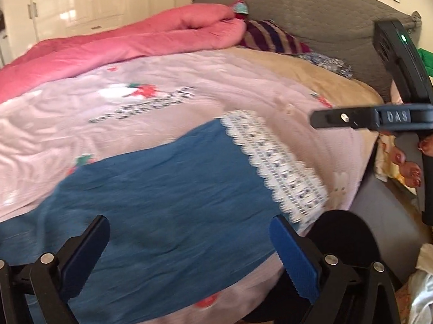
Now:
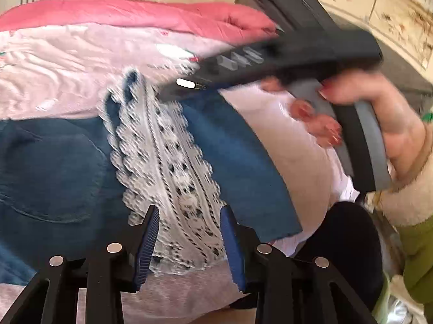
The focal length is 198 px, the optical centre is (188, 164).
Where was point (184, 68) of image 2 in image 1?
[125, 109]
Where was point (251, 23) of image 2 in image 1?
[207, 19]
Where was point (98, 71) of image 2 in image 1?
[46, 146]
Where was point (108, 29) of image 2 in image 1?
[60, 86]
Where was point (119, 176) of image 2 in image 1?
hidden
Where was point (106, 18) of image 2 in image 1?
[57, 73]
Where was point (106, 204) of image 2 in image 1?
hidden
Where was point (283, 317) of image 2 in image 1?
on the gripper
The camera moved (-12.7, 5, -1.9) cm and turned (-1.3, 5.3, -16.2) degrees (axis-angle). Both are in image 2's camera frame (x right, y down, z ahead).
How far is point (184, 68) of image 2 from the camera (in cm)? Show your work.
In image 1: (125, 109)
Lens distortion: too large to triangulate
Depth ≈ 41.6 cm
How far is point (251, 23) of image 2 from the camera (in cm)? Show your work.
In image 1: (207, 19)
Lens distortion: too large to triangulate
Depth ≈ 94.7 cm
